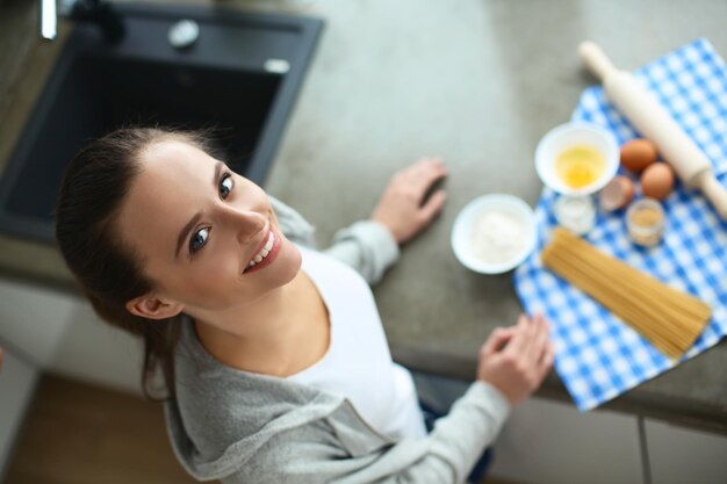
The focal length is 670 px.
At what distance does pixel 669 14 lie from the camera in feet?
3.91

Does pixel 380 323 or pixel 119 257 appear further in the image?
pixel 380 323

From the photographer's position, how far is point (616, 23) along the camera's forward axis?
1.21m

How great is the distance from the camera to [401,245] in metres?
1.14

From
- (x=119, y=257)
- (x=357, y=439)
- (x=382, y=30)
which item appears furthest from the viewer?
(x=382, y=30)

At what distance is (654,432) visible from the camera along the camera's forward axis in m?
1.08

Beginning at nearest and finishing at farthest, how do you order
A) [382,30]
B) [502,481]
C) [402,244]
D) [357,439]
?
[357,439], [402,244], [382,30], [502,481]

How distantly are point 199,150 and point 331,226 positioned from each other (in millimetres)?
408

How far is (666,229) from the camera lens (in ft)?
3.37

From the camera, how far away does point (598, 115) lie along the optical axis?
1.14 metres

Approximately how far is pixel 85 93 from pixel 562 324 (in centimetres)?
117

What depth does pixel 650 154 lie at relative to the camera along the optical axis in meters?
1.05

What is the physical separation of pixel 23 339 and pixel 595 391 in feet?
4.39

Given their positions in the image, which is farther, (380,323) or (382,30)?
(382,30)

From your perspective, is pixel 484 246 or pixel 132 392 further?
pixel 132 392

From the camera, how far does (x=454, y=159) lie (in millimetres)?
1184

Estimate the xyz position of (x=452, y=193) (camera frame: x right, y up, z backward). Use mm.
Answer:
(155, 85, -1159)

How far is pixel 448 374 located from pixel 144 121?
952 millimetres

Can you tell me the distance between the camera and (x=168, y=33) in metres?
1.45

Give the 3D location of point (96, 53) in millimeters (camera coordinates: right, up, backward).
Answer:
(-590, 416, -1475)

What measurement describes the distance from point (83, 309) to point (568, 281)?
974 millimetres

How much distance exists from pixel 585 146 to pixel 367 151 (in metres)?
0.39

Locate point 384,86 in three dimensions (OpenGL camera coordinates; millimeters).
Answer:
(42, 301, -1289)
